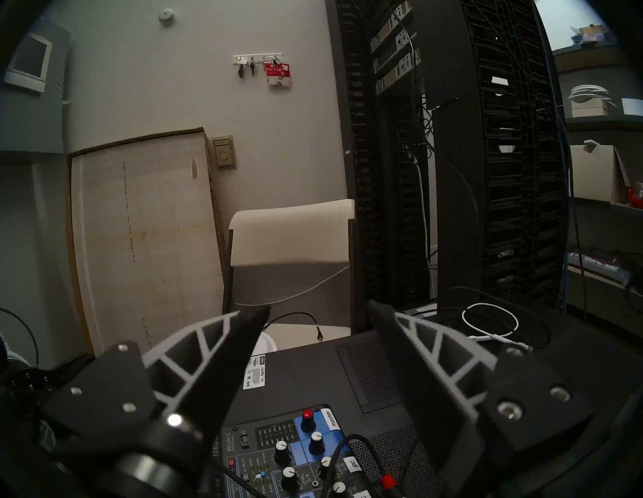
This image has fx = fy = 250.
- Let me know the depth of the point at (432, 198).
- approx. 122.1 cm
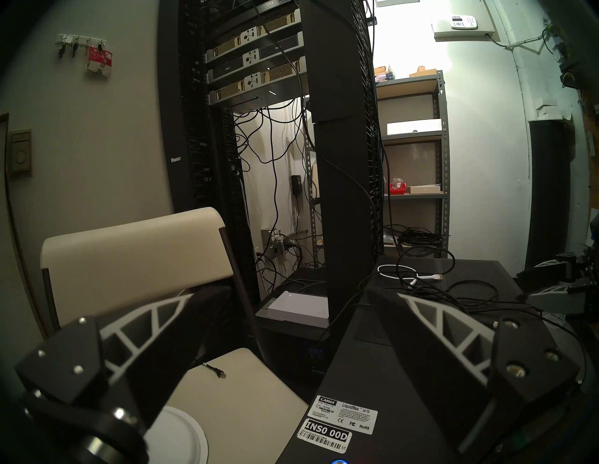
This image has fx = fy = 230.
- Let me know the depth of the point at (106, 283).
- approx. 47.7 cm
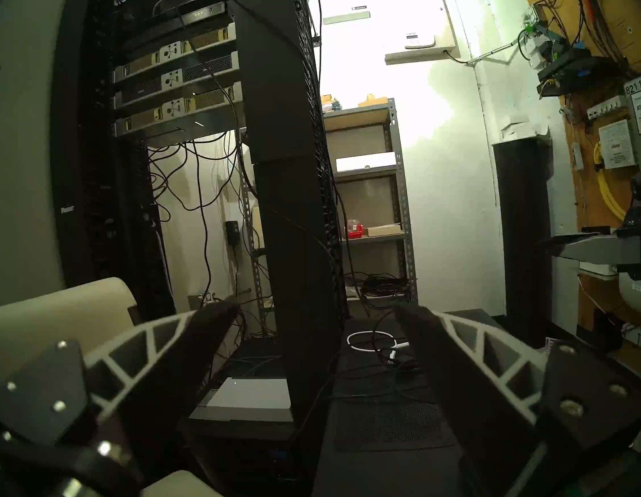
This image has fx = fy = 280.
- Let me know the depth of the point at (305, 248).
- approx. 58.8 cm
